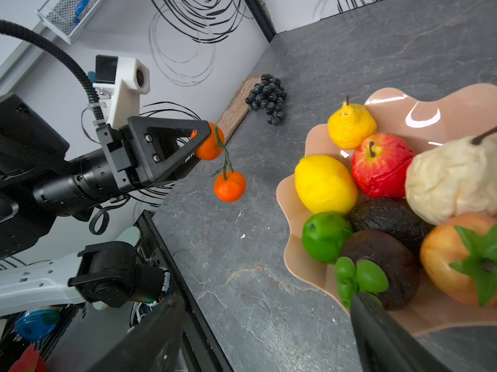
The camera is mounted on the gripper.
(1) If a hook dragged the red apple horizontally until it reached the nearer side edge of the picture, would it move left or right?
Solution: Right.
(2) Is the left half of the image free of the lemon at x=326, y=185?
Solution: Yes.
